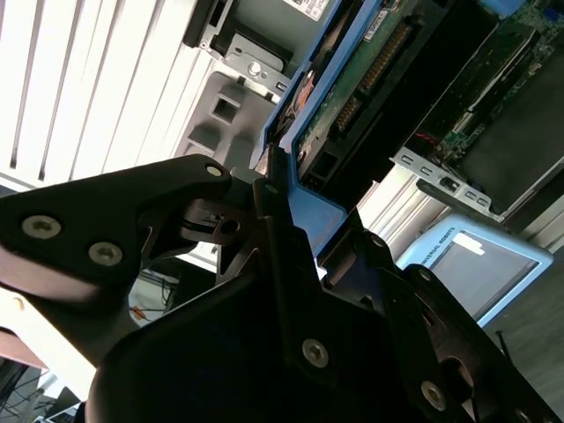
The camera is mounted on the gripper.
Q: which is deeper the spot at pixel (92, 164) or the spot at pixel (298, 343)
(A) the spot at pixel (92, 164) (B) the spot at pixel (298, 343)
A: A
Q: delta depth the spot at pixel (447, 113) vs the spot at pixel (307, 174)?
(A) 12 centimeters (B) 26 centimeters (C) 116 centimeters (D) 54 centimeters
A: B
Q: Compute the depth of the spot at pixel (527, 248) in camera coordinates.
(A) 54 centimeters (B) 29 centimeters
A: A
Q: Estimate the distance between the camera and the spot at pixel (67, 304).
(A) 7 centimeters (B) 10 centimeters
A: A
